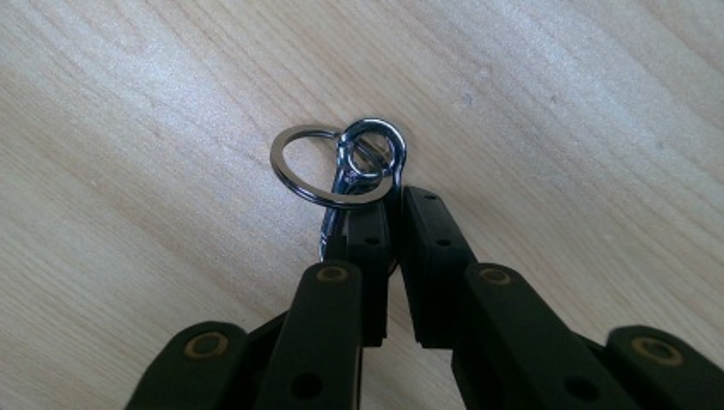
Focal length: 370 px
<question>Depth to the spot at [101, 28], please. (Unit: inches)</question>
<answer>4 inches, roughly.</answer>
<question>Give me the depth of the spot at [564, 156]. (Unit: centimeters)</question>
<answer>It's 10 centimeters away.</answer>
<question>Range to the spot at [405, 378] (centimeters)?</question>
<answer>Close to 12 centimeters.</answer>
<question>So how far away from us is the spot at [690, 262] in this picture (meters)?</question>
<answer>It's 0.11 meters away.</answer>
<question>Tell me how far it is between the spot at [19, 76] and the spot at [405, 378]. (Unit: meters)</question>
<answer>0.14 meters</answer>
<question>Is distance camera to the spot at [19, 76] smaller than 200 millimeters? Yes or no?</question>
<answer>yes</answer>
